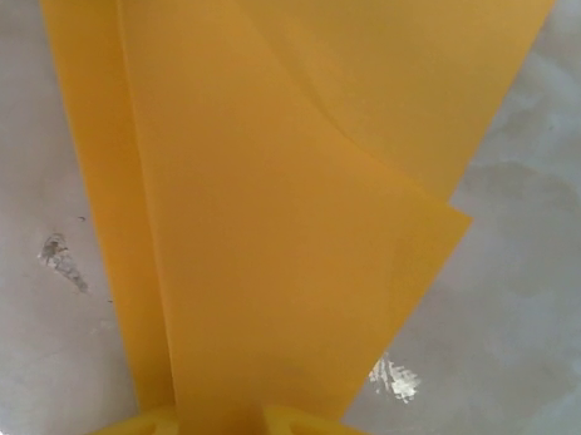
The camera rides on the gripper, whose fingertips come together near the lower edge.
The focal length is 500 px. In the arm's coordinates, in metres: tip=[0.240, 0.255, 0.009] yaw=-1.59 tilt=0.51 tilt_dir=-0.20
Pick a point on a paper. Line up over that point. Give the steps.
Paper: at (274, 187)
Going straight down, the gripper lands at: (227, 428)
Offset right in the picture ≈ 0.009 m
Offset up in the picture ≈ 0.046 m
Picture right, in the arm's axes = (cos(yaw), sin(yaw)) = (cos(-1.59), sin(-1.59)) = (-0.019, -1.000)
Picture up, in the arm's axes = (-sin(yaw), cos(yaw)) = (1.000, -0.019)
Move = offset right × picture right + offset up × picture up = 0.009 × (-0.019, -1.000) + 0.046 × (1.000, -0.019) = (0.046, -0.010) m
Target = tip + move = (0.240, 0.255) + (0.046, -0.010) = (0.286, 0.245) m
Distance to move = √(0.046² + (-0.010)²) = 0.047 m
Already lined up (within 0.02 m)? 0.047 ≥ 0.02, so no
